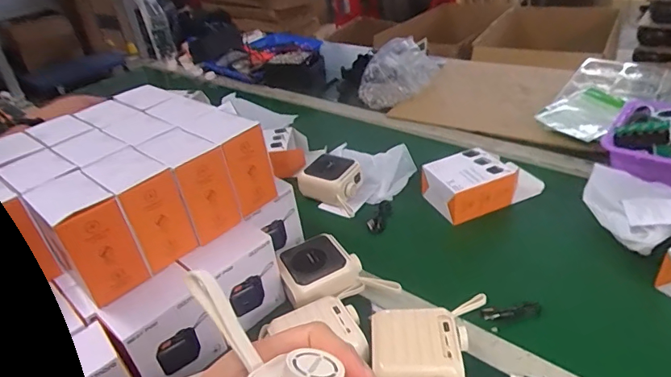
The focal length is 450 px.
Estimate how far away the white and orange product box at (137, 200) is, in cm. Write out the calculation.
Edge pixels: (115, 153), (184, 255)
Actual size ≈ 14.5 cm
Size in pixels = √((184 - 115)² + (255 - 153)²) = 123 px
Depth = focal length · actual size / size in pixels = 450 · 14.5 / 123 = 53.0 cm
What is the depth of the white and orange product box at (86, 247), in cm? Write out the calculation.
Edge pixels: (57, 178), (127, 292)
Actual size ≈ 14.8 cm
Size in pixels = √((127 - 57)² + (292 - 178)²) = 134 px
Depth = focal length · actual size / size in pixels = 450 · 14.8 / 134 = 49.7 cm
